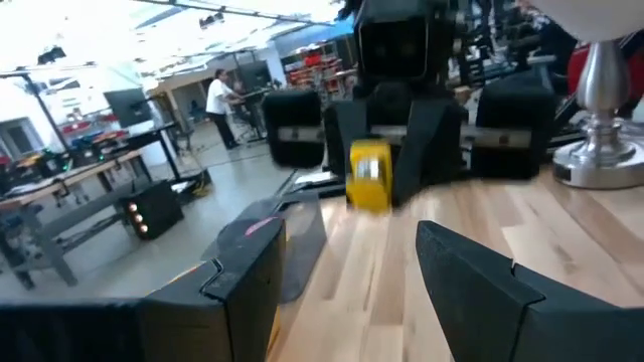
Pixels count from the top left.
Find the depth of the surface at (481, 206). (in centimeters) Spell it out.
fifty-eight centimetres
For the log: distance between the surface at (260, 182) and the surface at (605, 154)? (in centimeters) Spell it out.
three hundred seventy centimetres
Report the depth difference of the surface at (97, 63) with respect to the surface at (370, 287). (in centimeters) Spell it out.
four hundred thirty-two centimetres
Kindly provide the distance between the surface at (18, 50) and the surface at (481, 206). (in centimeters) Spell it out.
five hundred eighty-one centimetres
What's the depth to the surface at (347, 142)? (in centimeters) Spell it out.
twenty centimetres
